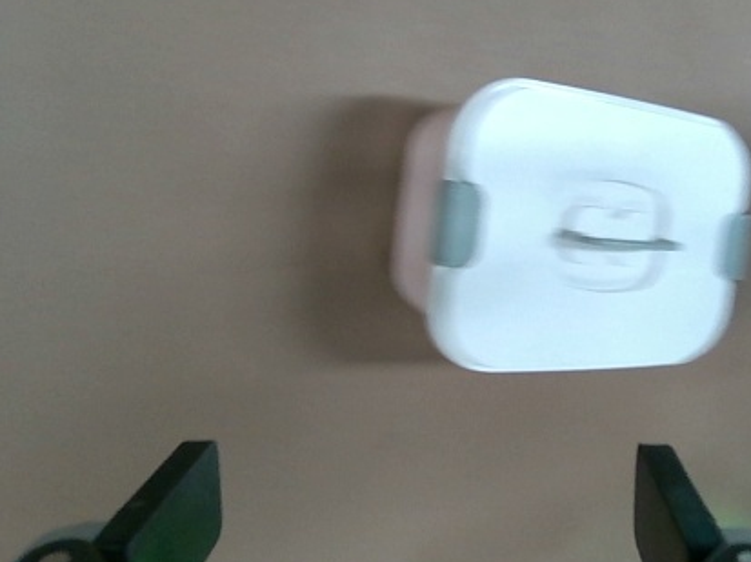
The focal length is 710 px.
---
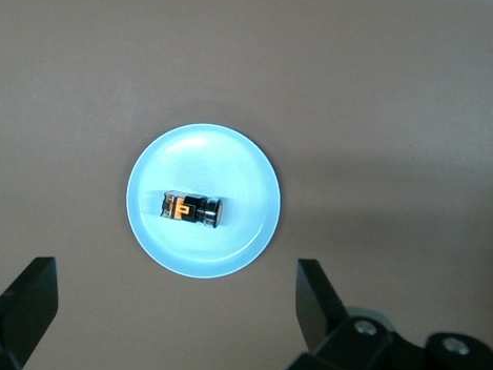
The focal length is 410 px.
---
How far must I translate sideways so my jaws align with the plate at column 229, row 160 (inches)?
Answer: 1.7in to the right
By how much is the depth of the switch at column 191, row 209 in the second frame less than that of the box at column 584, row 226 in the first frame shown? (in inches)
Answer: 4.9in
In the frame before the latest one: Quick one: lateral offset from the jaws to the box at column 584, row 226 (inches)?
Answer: 4.1in to the right
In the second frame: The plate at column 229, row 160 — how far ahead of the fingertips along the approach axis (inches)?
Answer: 13.3in
